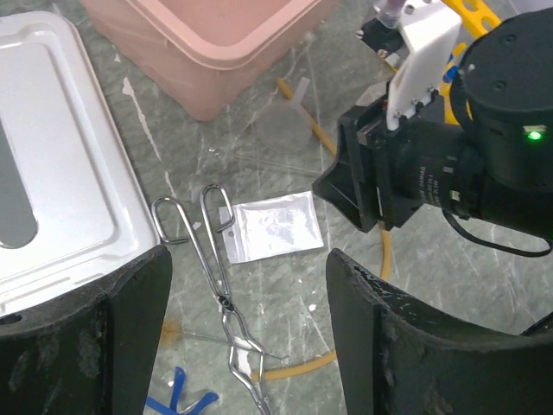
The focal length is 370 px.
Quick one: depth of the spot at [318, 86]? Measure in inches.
17.9 in
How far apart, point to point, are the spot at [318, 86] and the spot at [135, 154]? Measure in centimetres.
23.0 cm
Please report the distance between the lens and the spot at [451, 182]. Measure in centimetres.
23.5 cm
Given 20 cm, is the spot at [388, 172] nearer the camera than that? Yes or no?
No
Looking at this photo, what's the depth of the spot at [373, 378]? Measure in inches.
3.4 in
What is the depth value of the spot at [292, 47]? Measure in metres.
0.458 m
